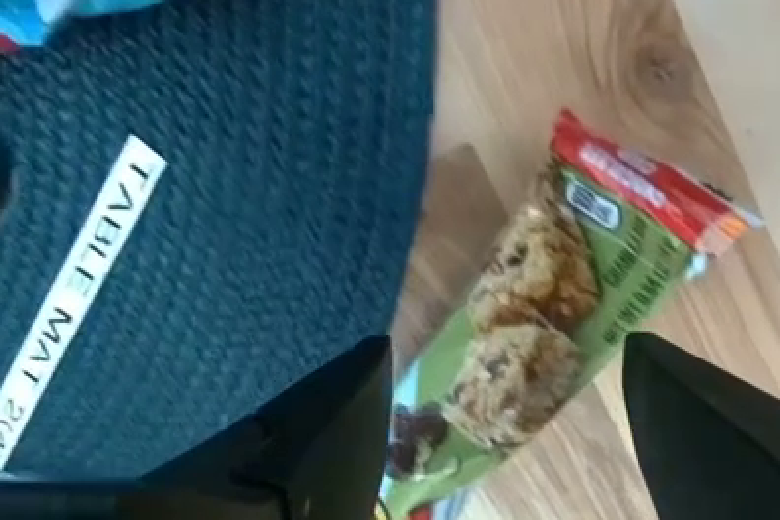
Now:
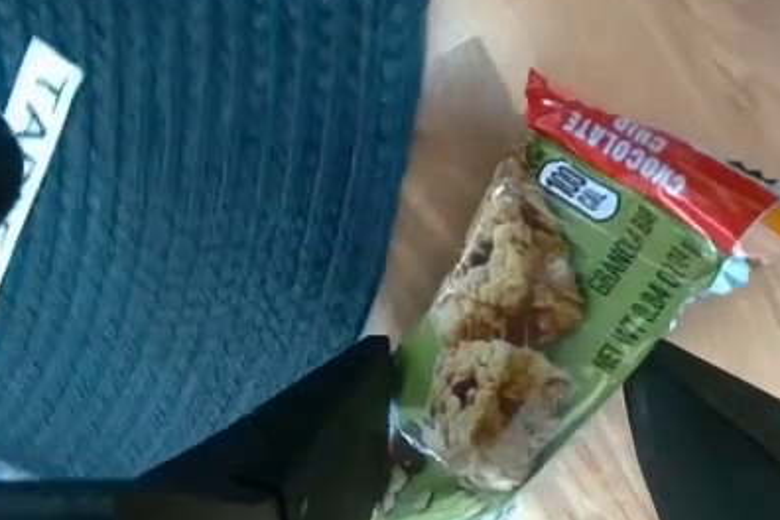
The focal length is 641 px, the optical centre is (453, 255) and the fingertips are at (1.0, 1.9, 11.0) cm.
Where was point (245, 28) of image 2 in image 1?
[293, 131]
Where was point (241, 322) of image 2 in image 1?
[274, 360]
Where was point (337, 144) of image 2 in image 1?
[361, 220]
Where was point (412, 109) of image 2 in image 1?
[419, 196]
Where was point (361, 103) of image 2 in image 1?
[380, 190]
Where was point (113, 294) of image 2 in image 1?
[170, 336]
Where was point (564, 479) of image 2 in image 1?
[536, 500]
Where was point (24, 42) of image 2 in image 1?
[124, 137]
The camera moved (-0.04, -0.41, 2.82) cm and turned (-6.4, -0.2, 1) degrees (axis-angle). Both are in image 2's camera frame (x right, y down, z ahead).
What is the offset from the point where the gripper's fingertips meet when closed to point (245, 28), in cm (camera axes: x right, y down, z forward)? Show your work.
Same point in image 1: (293, 131)
Lens distortion: small
With the camera's turn undone = (293, 131) rotated by (6.4, 0.2, -1) degrees = (288, 58)
Disparity in x = 288 - 245 = 43 px
Pixels from centre = 288 - 453 = -165 px
Depth = (focal length * move right - pixels from centre * move ahead) / disparity = (641 * (-0.04) - (-165) * 2.82) / 43 = (-25.64 - (-465.3)) / 43 = 439.66 / 43 = 10.2 cm
Right of the camera = (x - centre x) * depth / focal length = (245 - 453) * 10.2 / 641 = -3.3 cm
Down from the camera = (y - centre y) * depth / focal length = (28 - 255) * 10.2 / 641 = -3.6 cm
From the fingertips = (right, down, depth) - fingertips = (-3.3, -3.6, 10.2) - (1.0, 1.9, 11.0) = (-4.3, -5.5, -0.8) cm
Would the fingertips close on that exact spot? no
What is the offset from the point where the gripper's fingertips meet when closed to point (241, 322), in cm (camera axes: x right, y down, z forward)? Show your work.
Same point in image 1: (274, 360)
Lens distortion: small
With the camera's turn undone = (274, 360) rotated by (6.4, 0.2, -1) degrees = (280, 290)
Disparity in x = 280 - 241 = 39 px
Pixels from centre = 280 - 453 = -173 px
Depth = (focal length * move right - pixels from centre * move ahead) / disparity = (641 * (-0.04) - (-173) * 2.82) / 39 = (-25.64 - (-487.86)) / 39 = 462.22 / 39 = 11.9 cm
Right of the camera = (x - centre x) * depth / focal length = (241 - 453) * 11.9 / 641 = -3.9 cm
Down from the camera = (y - centre y) * depth / focal length = (322 - 255) * 11.9 / 641 = 1.2 cm
From the fingertips = (right, down, depth) - fingertips = (-3.9, 1.2, 11.9) - (1.0, 1.9, 11.0) = (-4.9, -0.7, 0.9) cm
Would the fingertips close on that exact spot? maybe
